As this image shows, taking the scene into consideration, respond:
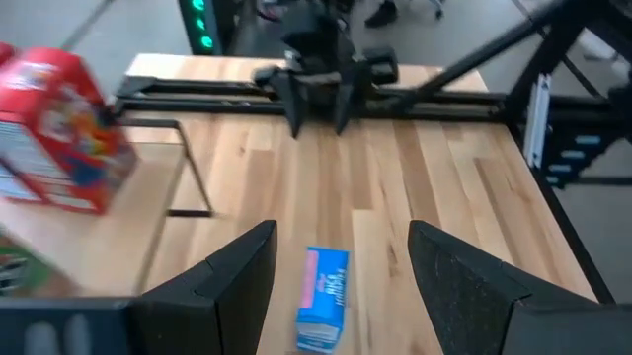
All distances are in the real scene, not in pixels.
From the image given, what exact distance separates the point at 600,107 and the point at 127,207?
0.84 metres

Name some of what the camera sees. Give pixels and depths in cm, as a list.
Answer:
- box (325,300): 27.8 cm

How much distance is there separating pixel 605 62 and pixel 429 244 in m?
3.40

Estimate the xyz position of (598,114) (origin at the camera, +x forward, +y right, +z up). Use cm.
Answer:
(62.5, 55.6, 13.0)

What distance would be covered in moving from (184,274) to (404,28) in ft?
9.03

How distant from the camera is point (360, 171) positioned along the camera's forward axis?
1.756 ft

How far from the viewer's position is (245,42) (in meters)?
2.06

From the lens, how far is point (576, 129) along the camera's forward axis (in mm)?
629

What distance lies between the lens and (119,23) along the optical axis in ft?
8.02

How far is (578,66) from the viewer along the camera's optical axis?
2428mm

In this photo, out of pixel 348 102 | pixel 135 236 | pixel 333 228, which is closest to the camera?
pixel 135 236

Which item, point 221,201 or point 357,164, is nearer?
point 221,201

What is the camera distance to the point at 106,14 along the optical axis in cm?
251.9

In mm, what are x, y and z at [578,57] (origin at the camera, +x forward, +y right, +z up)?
(2507, 2063, 974)

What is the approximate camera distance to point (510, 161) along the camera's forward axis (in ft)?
1.85

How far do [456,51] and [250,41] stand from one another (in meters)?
1.45

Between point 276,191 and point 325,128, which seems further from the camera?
point 325,128

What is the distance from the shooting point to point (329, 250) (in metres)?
0.31
